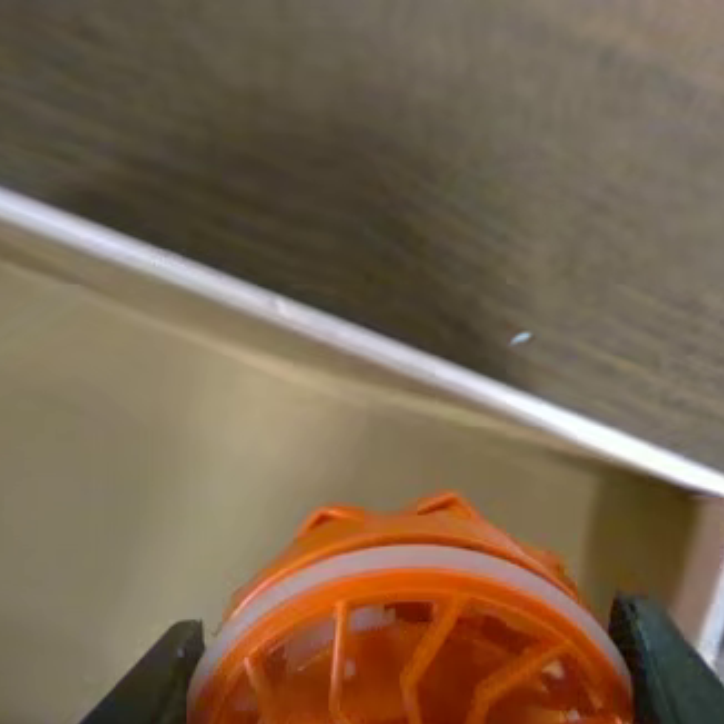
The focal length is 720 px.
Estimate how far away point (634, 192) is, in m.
0.221
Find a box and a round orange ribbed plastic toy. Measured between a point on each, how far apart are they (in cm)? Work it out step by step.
Box: at (12, 425), depth: about 20.4 cm
Round orange ribbed plastic toy: at (387, 674), depth: about 8.0 cm
Gap across the image: about 10.4 cm
Depth gap = 20.4 - 8.0 = 12.4 cm
Total distance = sqrt(gap across the image^2 + depth gap^2) = sqrt(10.4^2 + 12.4^2) = 16.2 cm
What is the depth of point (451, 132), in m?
0.218
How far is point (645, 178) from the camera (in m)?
0.222
